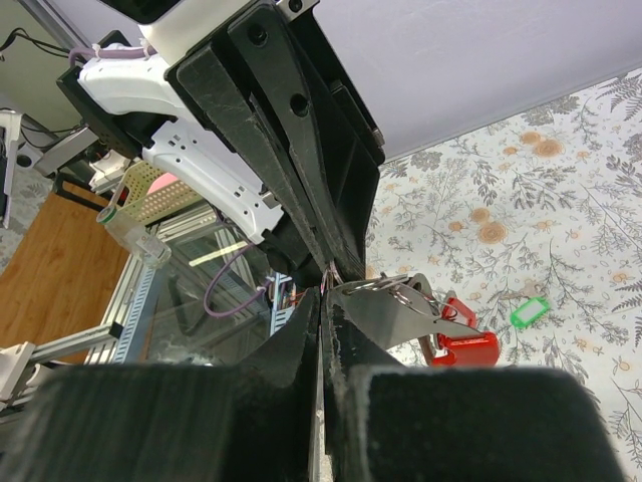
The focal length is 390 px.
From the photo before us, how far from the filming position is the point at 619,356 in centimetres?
40.7

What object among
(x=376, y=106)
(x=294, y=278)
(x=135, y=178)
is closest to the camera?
(x=294, y=278)

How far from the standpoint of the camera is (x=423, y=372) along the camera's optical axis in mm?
34

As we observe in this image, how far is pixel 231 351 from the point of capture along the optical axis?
65.5 centimetres

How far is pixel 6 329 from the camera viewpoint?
157.8cm

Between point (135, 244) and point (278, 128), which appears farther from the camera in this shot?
point (135, 244)

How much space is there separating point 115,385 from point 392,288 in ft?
0.447

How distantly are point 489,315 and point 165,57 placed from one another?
0.458 m

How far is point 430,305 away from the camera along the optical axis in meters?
0.168

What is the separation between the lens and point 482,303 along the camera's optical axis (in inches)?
20.11

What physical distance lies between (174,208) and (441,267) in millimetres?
737

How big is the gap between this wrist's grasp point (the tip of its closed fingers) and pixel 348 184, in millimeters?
71

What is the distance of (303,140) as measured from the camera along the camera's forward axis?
0.557 feet

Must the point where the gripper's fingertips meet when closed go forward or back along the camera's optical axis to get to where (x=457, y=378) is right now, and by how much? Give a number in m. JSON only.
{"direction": "back", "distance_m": 0.116}

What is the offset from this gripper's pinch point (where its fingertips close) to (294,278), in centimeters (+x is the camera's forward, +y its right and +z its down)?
(48.8, -4.8, 3.5)

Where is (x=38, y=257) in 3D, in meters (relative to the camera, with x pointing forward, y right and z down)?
(1.815, -1.336, 0.057)

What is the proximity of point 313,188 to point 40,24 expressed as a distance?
0.731 m

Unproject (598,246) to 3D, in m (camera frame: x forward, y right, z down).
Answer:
(0.488, 0.344, 0.001)

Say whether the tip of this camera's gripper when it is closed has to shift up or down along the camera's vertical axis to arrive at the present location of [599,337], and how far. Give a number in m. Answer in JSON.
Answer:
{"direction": "down", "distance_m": 0.083}

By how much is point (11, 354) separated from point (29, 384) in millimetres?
72

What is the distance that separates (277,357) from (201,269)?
2.636 feet

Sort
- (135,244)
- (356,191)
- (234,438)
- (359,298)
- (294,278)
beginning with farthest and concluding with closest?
(135,244), (294,278), (356,191), (359,298), (234,438)

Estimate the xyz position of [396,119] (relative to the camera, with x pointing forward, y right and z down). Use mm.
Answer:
(779, 144, -249)

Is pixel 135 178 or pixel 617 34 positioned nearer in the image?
pixel 617 34

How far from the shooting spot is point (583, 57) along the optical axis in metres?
0.690

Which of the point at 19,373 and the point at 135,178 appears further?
the point at 135,178

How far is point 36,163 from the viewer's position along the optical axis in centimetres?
75.1
